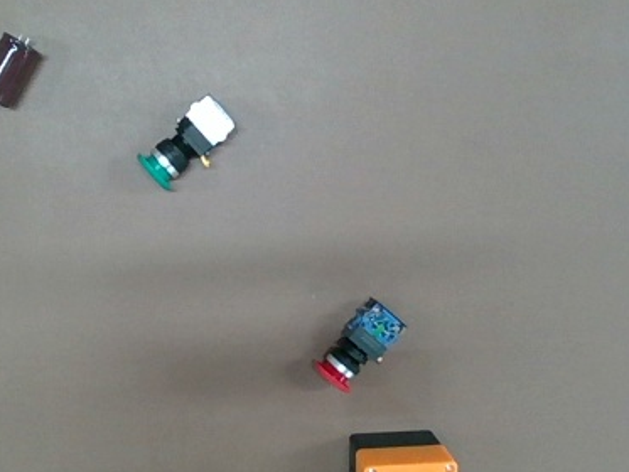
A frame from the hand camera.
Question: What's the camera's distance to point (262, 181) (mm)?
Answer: 548

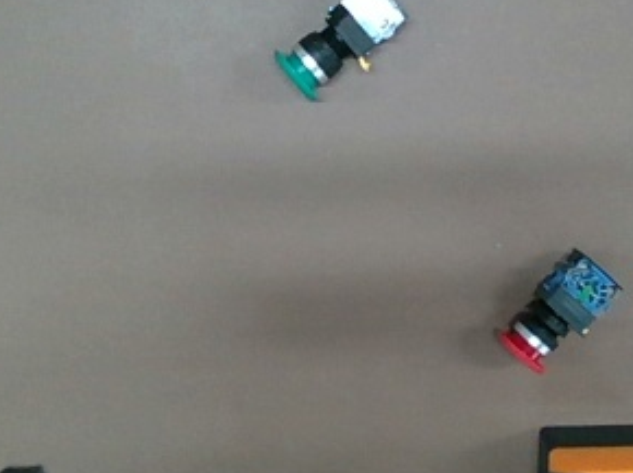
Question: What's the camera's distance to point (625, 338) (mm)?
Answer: 561

